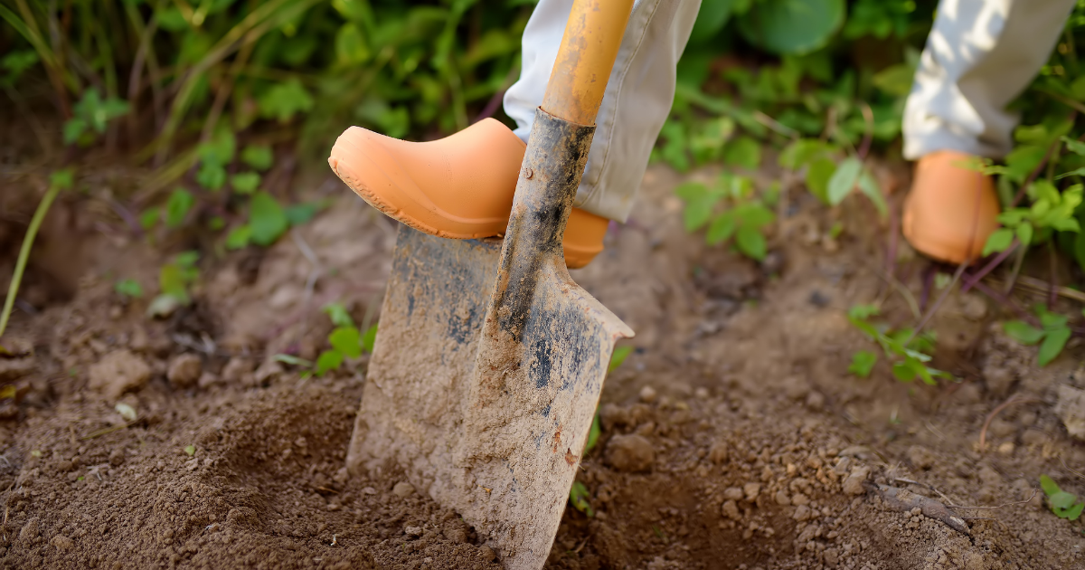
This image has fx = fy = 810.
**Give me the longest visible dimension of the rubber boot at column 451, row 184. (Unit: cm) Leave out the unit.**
24.5

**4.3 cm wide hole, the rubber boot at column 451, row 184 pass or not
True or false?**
false

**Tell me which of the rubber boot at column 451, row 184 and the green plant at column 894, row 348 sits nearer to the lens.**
rubber boot

